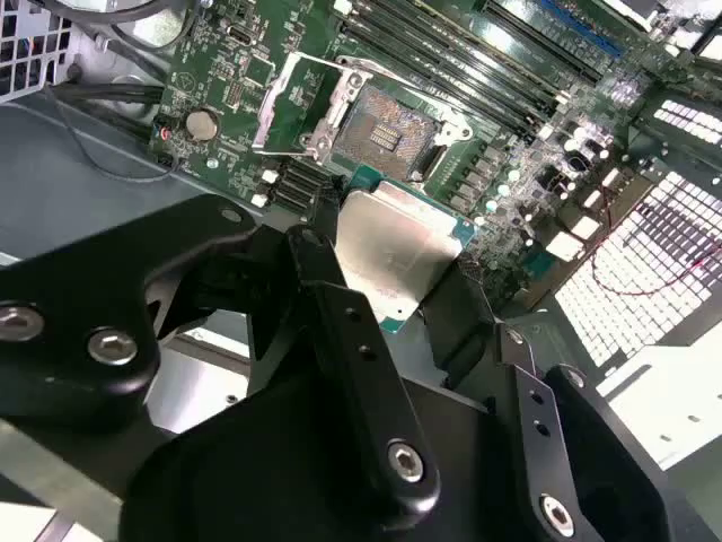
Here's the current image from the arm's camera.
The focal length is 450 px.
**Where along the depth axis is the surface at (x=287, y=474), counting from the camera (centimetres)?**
6 cm or so.

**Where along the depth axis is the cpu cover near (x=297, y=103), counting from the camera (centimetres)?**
30 cm or so.

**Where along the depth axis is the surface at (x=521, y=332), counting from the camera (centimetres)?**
31 cm or so.

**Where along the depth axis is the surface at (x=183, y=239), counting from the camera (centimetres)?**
9 cm or so.

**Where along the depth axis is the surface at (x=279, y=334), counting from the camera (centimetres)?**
10 cm or so.

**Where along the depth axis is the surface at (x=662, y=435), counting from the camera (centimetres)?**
50 cm or so.

